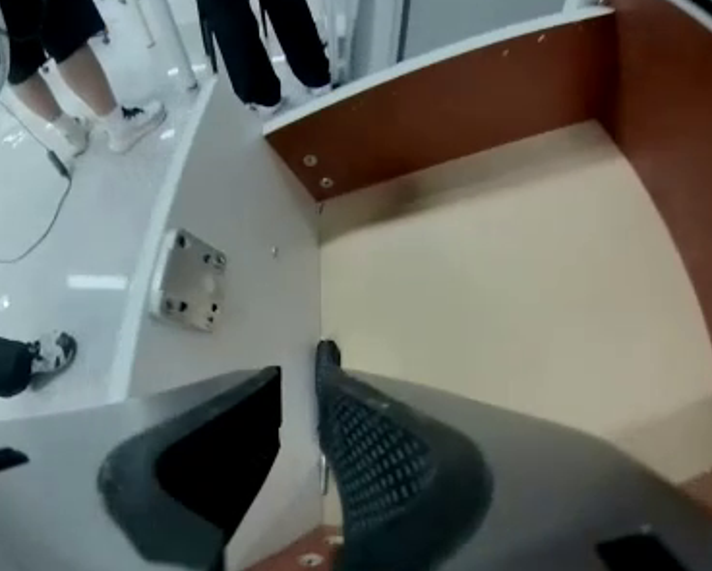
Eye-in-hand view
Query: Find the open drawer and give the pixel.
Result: <461, 120>
